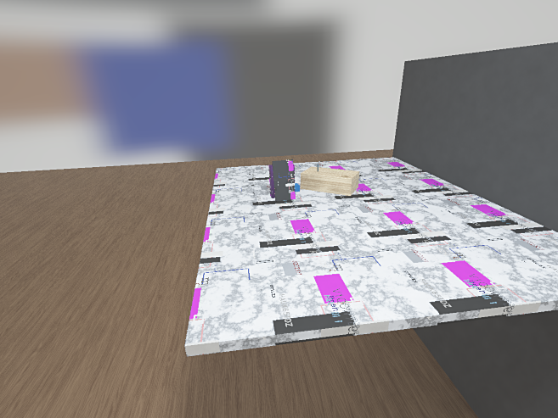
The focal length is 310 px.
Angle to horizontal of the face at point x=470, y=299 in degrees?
0
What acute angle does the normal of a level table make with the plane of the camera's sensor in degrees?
22
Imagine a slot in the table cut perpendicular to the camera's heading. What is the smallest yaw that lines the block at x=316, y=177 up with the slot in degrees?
28
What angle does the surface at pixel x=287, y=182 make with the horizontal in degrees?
75
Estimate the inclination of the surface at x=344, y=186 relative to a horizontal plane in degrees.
90
